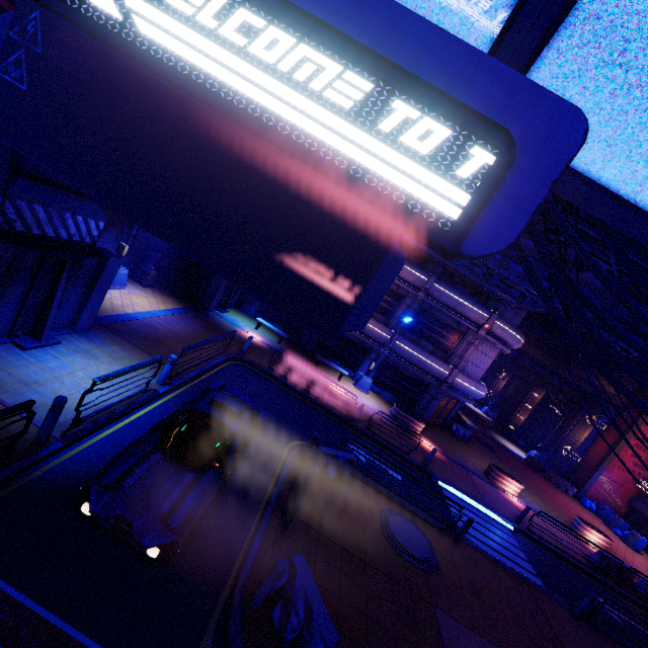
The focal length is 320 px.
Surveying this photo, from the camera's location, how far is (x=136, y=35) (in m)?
1.81

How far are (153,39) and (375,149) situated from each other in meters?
1.38

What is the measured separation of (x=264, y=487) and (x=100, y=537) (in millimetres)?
4206

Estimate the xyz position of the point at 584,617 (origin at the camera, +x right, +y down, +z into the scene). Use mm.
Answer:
(9681, 10885, 12031)

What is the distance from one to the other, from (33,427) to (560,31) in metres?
10.4

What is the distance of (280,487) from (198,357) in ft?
22.5

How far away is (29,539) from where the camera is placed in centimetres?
522

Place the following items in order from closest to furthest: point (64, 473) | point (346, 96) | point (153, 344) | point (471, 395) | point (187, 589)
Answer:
point (346, 96), point (187, 589), point (64, 473), point (153, 344), point (471, 395)

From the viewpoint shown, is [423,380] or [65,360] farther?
[423,380]

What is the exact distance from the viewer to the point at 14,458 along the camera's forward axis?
6.02 metres

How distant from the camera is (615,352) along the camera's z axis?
4082mm

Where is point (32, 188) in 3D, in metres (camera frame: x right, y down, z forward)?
(-6.92, -3.21, 7.70)

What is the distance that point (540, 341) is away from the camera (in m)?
30.2

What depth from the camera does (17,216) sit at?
7.62 meters

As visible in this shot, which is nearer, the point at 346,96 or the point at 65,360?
the point at 346,96

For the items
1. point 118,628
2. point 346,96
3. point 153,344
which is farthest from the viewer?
point 153,344

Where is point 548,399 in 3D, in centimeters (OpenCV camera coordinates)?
(2728, 917, 3941)

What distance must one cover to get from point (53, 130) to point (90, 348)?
1037 centimetres

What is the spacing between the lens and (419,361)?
74.7 ft

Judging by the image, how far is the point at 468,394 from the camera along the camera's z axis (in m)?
23.2

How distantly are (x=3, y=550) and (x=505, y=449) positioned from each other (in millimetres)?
37292

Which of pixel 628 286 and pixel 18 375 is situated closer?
pixel 18 375

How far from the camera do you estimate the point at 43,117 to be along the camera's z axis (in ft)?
6.07
